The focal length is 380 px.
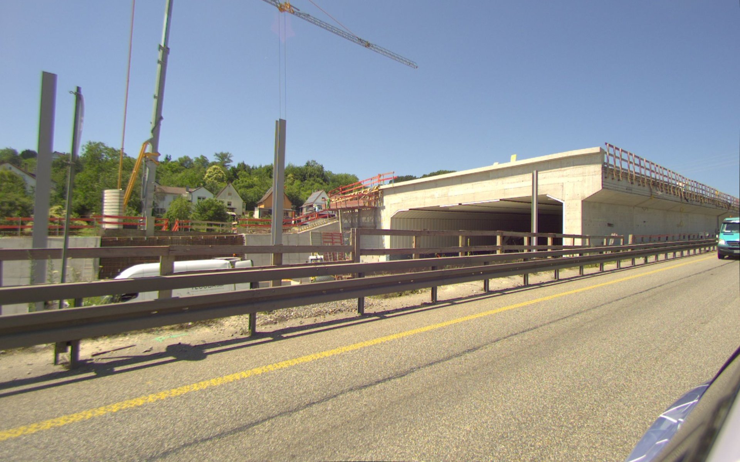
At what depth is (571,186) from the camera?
78.1 feet

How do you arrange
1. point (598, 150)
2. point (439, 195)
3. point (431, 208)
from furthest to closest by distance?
point (431, 208), point (439, 195), point (598, 150)

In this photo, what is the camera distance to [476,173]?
95.5ft

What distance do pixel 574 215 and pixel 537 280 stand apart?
1485 cm

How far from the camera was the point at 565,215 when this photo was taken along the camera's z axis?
23.8 m

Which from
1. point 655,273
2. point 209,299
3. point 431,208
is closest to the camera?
point 655,273

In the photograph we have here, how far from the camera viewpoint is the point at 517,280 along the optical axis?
36.5ft

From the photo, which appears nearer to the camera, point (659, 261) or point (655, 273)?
point (655, 273)

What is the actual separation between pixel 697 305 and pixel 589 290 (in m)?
2.17

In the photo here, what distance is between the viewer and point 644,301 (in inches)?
318

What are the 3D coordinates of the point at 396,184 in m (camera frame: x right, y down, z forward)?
(2.89, -3.77, 35.31)

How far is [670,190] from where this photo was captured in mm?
31856

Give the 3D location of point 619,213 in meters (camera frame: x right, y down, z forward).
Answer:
(18.01, -0.92, 27.13)

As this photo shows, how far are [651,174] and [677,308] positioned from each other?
26228 mm

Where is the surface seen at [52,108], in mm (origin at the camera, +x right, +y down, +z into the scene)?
(-6077, -2210, 7451)

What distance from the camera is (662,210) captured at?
3445cm

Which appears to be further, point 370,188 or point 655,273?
point 370,188

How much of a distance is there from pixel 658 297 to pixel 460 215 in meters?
33.9

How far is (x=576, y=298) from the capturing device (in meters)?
8.32

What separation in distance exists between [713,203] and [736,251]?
31860 millimetres

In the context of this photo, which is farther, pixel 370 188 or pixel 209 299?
pixel 370 188

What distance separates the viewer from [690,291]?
30.8 feet

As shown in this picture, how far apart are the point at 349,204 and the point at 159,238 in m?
16.9
